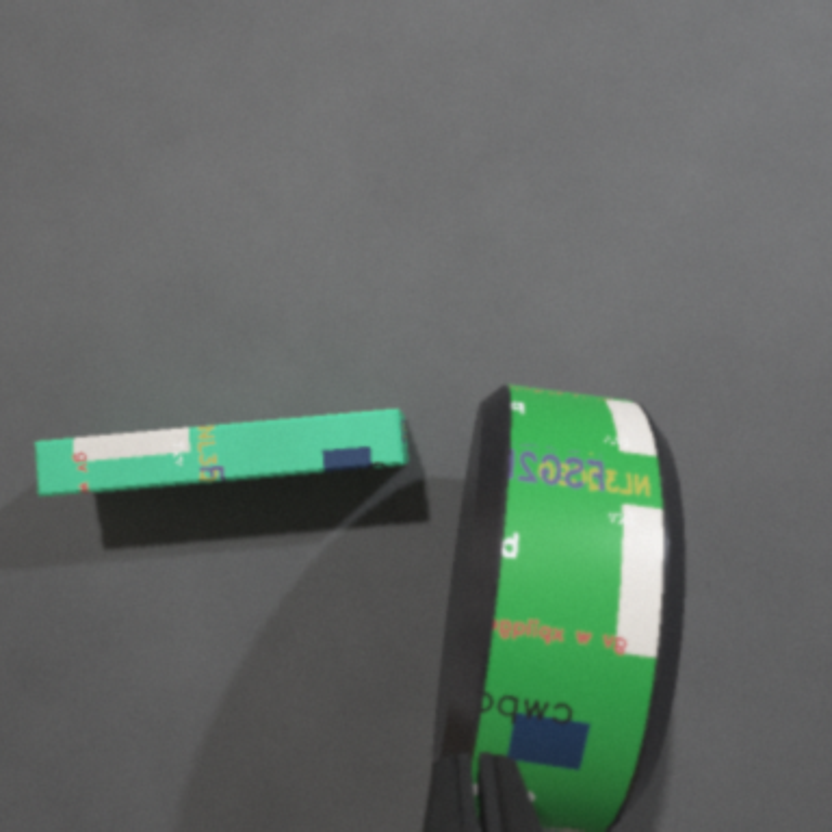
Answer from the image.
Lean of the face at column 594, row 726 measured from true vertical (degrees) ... 72 degrees
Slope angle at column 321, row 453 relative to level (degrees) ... 0 degrees
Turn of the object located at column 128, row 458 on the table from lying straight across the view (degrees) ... 5 degrees
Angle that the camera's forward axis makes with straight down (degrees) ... 3 degrees
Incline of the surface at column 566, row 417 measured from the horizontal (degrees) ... 59 degrees
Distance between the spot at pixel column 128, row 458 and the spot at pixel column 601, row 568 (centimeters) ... 11 centimetres
